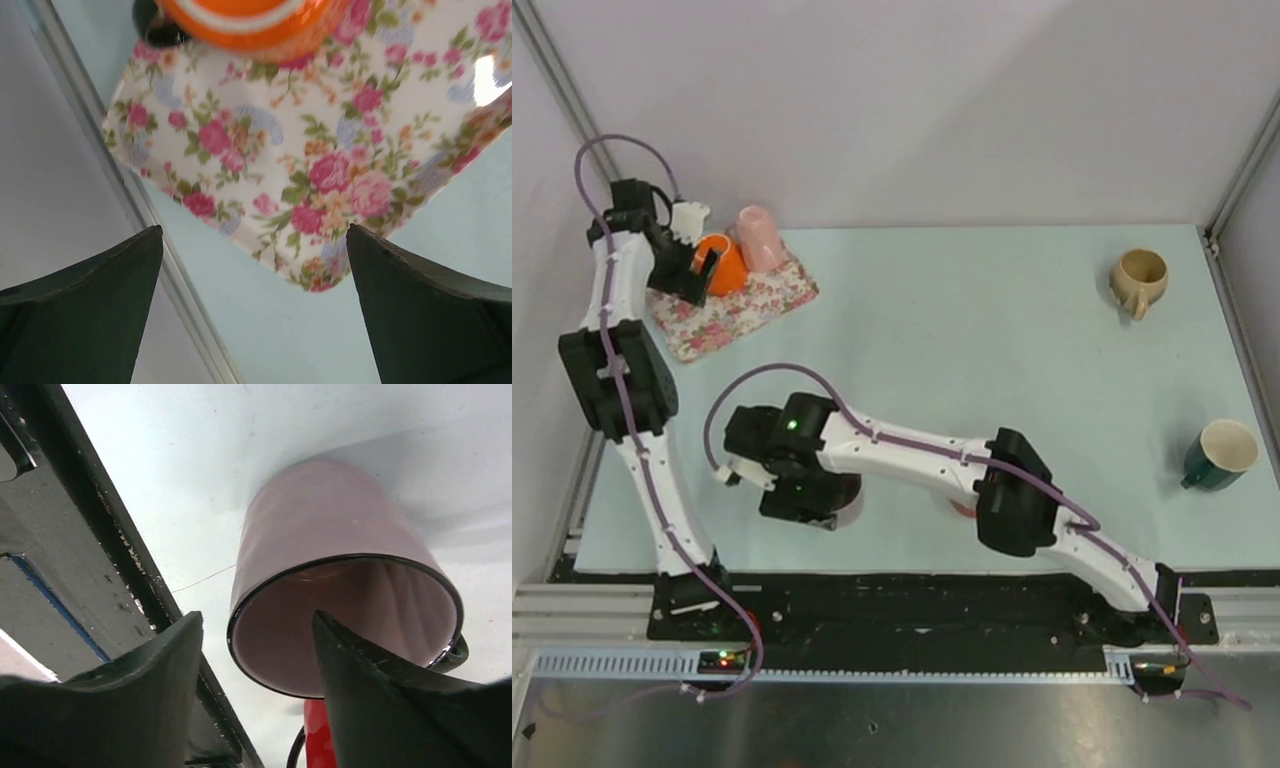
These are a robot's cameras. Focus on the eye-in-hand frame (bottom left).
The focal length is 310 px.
- Give me the depth of the mug at x=320, y=535. Use cm.
- Close to 10.3 centimeters.
- Can you tell me which is farther away, the surface at x=432, y=524 or the surface at x=354, y=482?
- That's the surface at x=432, y=524.
- what depth is the surface at x=133, y=755 at
Use cm.
- Maybe 7.3 centimeters.
- From this vantage point, how far off is the surface at x=147, y=486? Use cm.
- I'd say 16.9 centimeters.
- camera to the surface at x=426, y=404 distance pls
Use cm.
- That's 14.1 centimeters.
- The mug at x=320, y=535 and the surface at x=432, y=524: distance? Use cm.
- Estimated: 11.7 centimeters.
